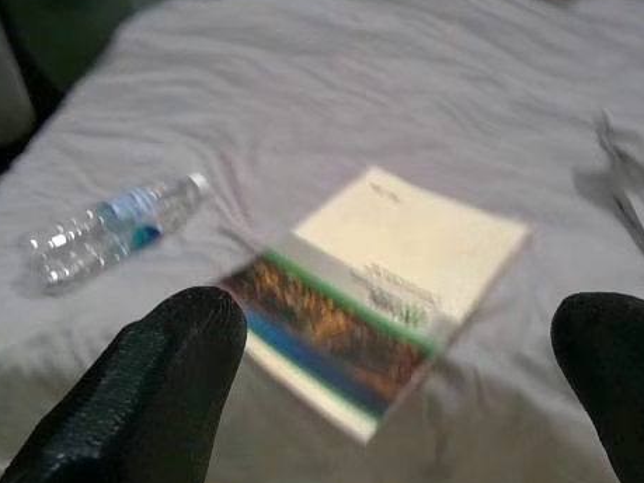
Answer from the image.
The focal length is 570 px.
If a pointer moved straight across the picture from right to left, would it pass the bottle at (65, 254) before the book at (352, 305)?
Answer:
no
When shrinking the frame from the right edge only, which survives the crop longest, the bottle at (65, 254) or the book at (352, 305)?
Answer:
the bottle
